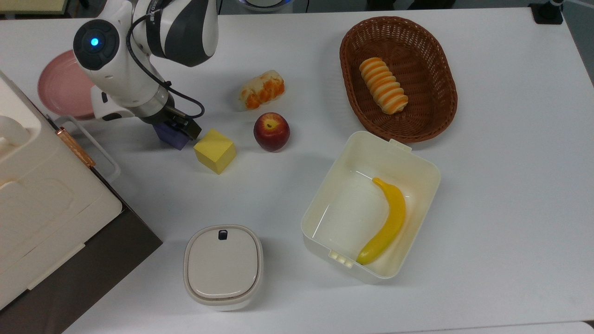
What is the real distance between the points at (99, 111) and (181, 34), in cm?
21.9
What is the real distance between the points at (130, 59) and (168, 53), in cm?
6.5
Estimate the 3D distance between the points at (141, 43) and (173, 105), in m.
0.164
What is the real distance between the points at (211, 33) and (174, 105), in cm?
20.3
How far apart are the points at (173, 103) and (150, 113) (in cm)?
6.9
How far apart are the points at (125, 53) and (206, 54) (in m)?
0.122
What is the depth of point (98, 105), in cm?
70.9
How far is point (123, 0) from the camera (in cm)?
61.7
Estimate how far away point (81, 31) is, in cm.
57.3
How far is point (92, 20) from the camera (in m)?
0.576
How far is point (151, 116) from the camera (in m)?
0.745
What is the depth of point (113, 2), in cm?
61.4
